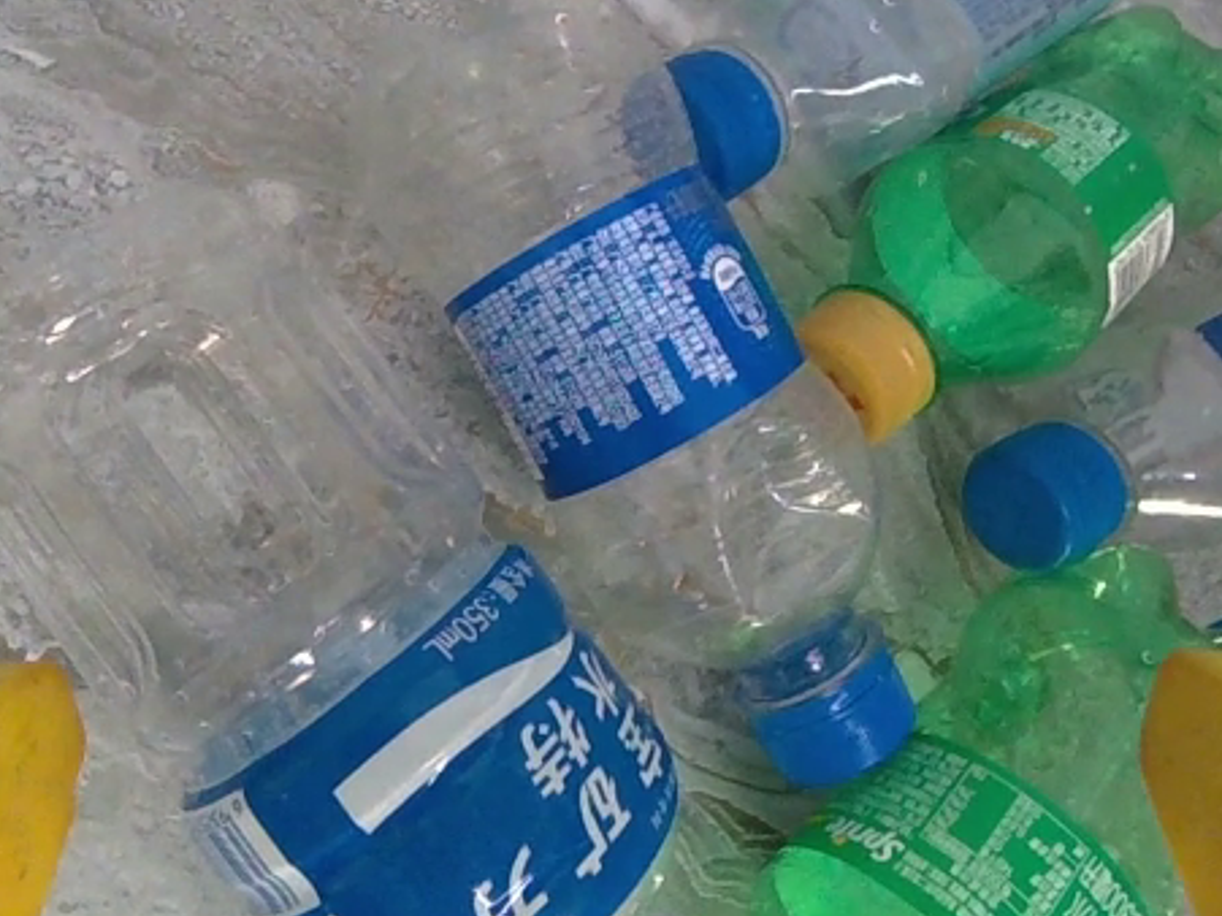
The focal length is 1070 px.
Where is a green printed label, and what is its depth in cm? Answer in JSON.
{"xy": [1114, 174], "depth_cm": 23.2}
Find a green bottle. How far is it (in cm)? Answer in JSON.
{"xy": [1006, 237], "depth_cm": 22.4}
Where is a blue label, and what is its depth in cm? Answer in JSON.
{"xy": [627, 331], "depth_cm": 17.7}
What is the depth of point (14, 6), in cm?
20.7
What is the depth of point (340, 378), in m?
0.159
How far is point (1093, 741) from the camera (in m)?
0.195
